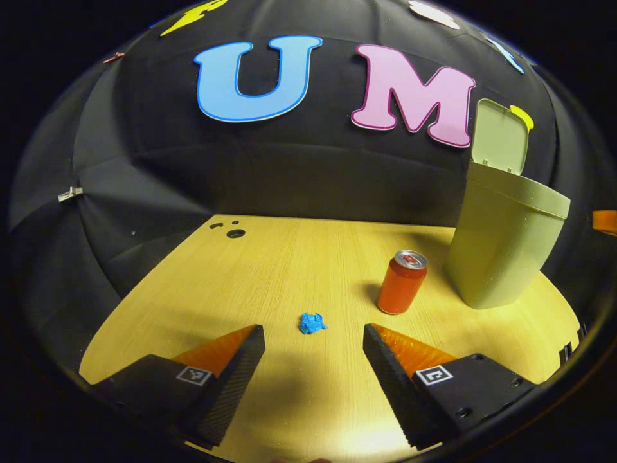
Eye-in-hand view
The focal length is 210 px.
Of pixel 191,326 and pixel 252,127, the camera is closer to pixel 191,326.
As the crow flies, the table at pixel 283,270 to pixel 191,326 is 0.224m.
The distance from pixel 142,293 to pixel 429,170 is 0.789m.
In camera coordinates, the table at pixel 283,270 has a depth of 0.419m.
